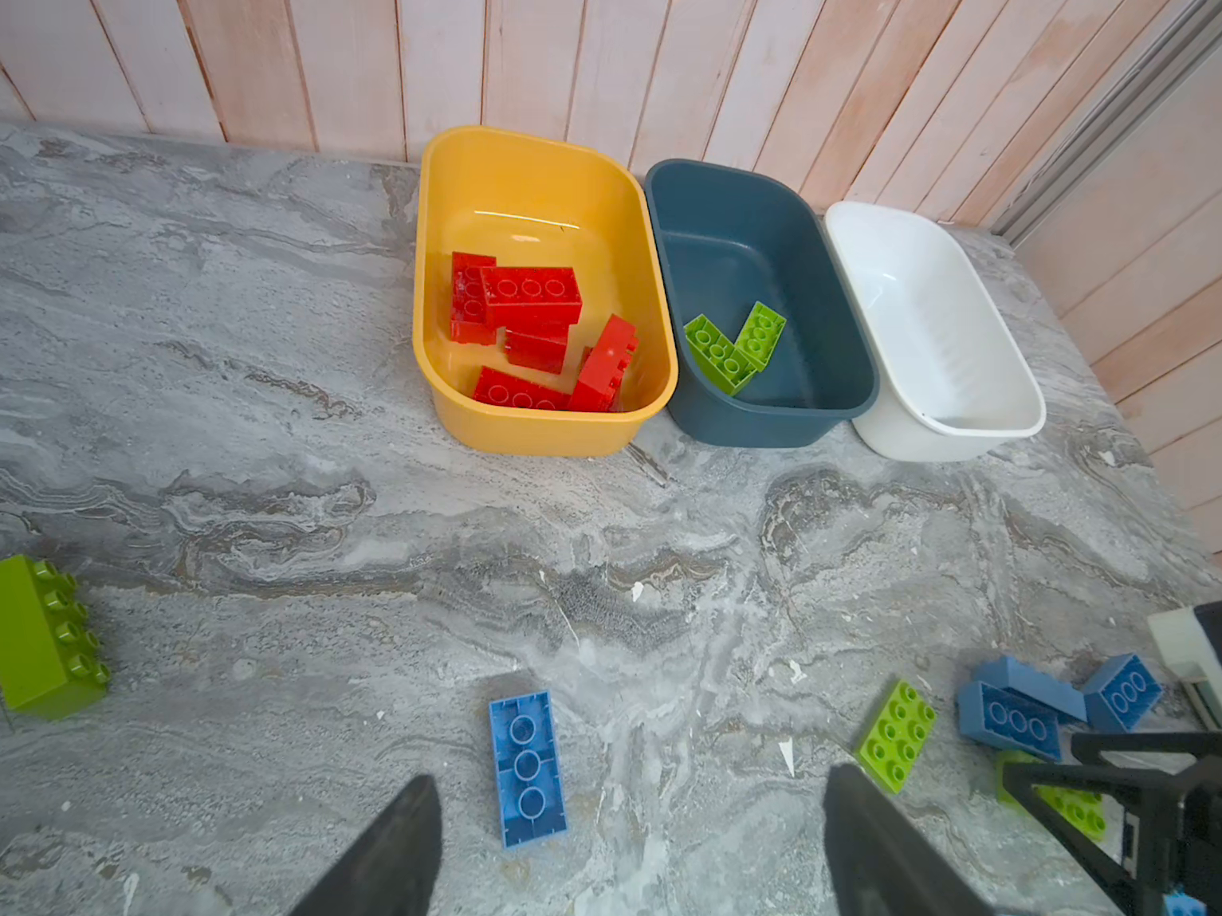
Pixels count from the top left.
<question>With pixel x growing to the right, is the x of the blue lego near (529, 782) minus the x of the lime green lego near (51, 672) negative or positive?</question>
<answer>positive</answer>
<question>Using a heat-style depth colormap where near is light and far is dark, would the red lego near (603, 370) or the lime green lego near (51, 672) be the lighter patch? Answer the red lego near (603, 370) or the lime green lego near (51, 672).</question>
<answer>the lime green lego</answer>
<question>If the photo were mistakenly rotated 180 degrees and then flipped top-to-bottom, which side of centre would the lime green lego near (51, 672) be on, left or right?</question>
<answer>right</answer>
